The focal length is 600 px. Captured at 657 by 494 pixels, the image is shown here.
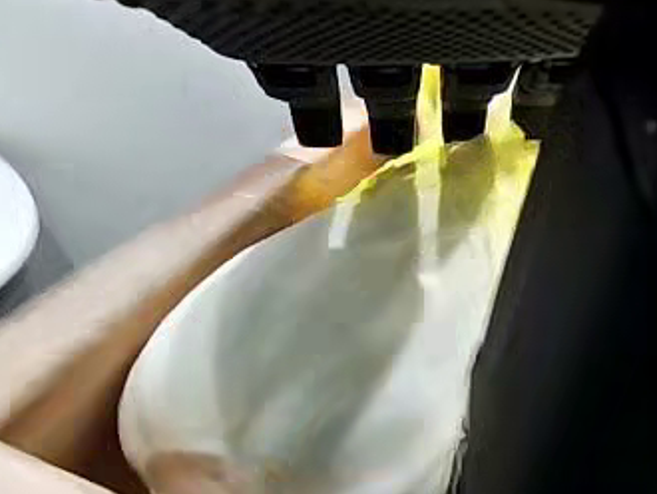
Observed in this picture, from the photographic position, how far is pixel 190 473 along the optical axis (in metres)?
0.098

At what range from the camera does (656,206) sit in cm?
4.3

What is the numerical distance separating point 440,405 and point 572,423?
0.051 metres

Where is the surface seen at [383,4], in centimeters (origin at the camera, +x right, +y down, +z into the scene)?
(0.6, -2.5, 6.2)

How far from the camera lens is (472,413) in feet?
0.233

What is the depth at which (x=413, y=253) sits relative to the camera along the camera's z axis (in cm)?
12.4

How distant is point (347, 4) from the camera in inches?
2.49

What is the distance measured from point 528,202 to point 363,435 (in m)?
0.057

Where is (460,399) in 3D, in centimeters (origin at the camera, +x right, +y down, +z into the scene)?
(2.3, 2.6, 10.2)

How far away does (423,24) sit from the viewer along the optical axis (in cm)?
6.7

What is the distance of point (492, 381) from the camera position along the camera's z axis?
6.4cm

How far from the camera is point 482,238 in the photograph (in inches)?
5.03

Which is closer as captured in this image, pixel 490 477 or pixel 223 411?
pixel 490 477

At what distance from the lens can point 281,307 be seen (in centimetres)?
11.5

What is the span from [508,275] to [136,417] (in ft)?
0.225

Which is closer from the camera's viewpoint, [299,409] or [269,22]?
[269,22]

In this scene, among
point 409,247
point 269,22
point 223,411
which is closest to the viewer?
point 269,22

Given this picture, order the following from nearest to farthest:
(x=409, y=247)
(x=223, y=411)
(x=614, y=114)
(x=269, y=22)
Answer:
1. (x=614, y=114)
2. (x=269, y=22)
3. (x=223, y=411)
4. (x=409, y=247)

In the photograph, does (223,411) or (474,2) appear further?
(223,411)

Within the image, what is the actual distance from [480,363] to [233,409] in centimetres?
4.8

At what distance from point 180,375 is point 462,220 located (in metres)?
0.065

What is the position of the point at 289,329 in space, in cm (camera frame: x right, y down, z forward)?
(-0.7, 1.5, 11.2)

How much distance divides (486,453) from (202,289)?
68 mm
